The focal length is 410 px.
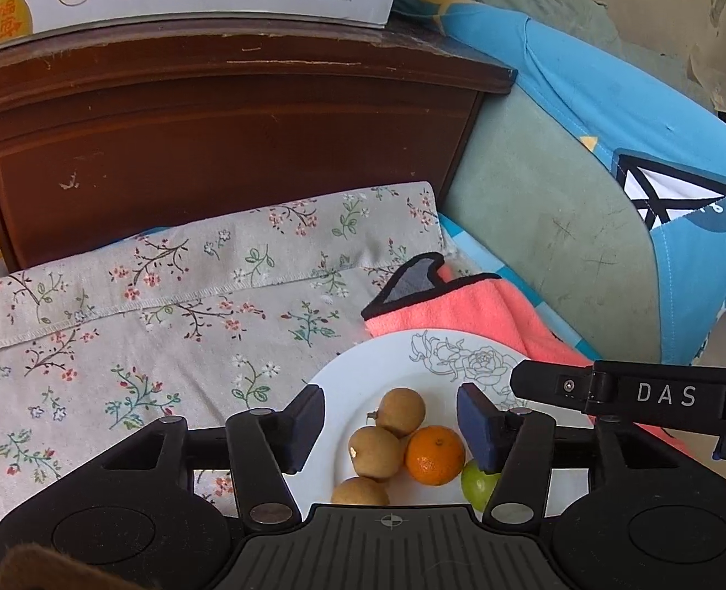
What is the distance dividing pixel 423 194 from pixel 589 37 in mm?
689

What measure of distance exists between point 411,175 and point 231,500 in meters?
0.342

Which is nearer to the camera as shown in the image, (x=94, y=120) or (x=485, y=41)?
(x=94, y=120)

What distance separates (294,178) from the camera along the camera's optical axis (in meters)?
0.334

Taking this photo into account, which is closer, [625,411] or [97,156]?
[625,411]

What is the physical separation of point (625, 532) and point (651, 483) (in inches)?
0.65

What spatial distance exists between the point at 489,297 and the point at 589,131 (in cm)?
18.1

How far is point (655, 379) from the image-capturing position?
0.327 ft

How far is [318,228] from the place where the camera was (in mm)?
334

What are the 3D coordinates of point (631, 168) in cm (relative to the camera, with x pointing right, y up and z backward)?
(22.3, 10.7, -28.1)

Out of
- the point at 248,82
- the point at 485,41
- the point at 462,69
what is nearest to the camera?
the point at 248,82

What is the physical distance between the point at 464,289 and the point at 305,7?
26.2 cm

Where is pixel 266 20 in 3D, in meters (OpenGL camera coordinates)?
(-0.076, 0.205, -0.255)

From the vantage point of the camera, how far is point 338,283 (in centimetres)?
33.7

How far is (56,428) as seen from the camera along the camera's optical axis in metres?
0.185

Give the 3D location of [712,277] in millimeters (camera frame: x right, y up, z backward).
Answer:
(276, 14, -240)

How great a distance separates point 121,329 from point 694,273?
434 millimetres

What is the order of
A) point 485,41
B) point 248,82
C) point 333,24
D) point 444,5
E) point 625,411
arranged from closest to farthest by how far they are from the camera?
point 625,411
point 248,82
point 333,24
point 485,41
point 444,5

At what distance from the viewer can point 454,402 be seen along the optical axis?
253 mm

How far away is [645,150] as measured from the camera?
26.6 cm

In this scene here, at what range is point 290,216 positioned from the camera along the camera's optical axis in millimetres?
321

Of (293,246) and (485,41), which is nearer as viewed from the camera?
(293,246)

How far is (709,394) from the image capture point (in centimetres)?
8.1
